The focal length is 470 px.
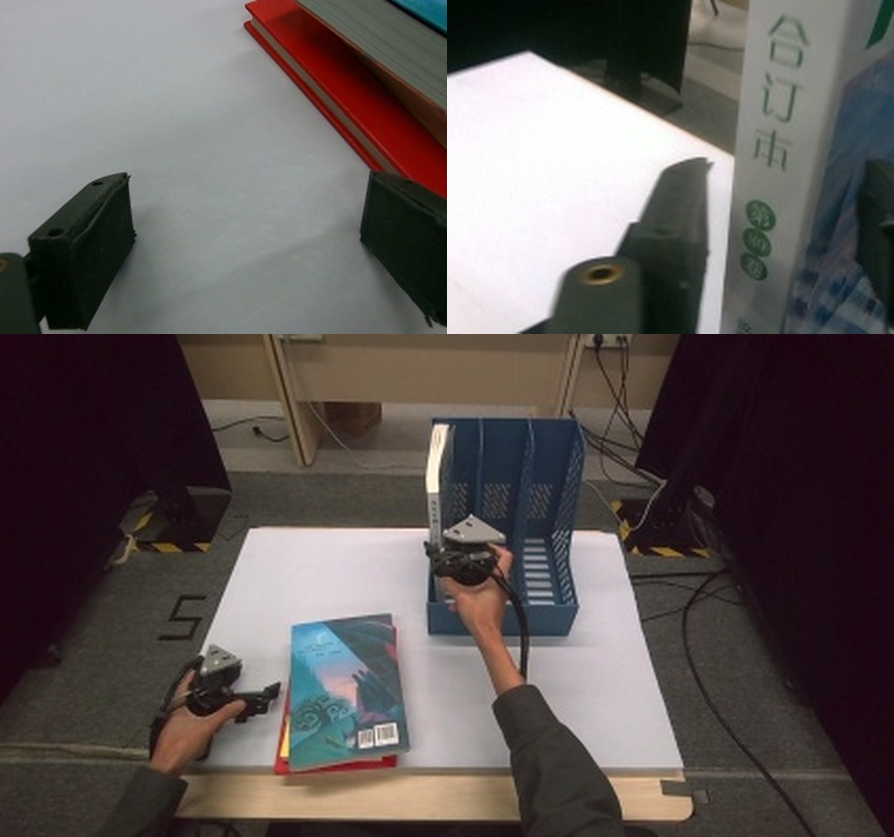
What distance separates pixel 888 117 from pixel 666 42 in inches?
55.64

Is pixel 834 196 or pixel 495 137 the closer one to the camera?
pixel 834 196

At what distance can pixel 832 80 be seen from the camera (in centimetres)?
6.2

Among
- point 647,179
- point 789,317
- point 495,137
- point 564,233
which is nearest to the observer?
point 789,317

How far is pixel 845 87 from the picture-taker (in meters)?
0.073

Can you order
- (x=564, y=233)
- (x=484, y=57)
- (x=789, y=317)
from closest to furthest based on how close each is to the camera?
1. (x=789, y=317)
2. (x=564, y=233)
3. (x=484, y=57)

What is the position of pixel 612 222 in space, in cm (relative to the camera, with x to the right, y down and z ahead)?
(-3.7, 3.7, 32.2)

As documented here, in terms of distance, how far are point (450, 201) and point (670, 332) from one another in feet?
0.979

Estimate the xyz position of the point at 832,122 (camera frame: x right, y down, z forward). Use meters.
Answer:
(0.027, -0.007, 0.074)

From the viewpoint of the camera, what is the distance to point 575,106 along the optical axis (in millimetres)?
440

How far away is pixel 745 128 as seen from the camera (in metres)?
0.082

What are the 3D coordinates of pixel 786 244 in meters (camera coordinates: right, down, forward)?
(0.020, 0.013, 0.078)

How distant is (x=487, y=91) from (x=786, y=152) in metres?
0.428

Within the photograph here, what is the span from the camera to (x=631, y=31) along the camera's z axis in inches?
55.90

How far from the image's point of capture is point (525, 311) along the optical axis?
0.267m

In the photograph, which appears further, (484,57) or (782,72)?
(484,57)

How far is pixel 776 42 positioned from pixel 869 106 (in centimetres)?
3.4

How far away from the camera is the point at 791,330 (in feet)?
0.304

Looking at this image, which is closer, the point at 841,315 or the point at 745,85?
the point at 745,85

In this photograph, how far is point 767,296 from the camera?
85mm

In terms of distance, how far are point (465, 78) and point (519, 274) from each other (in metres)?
0.257

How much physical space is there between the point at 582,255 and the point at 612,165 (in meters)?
0.093

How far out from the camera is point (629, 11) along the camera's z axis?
1385 mm
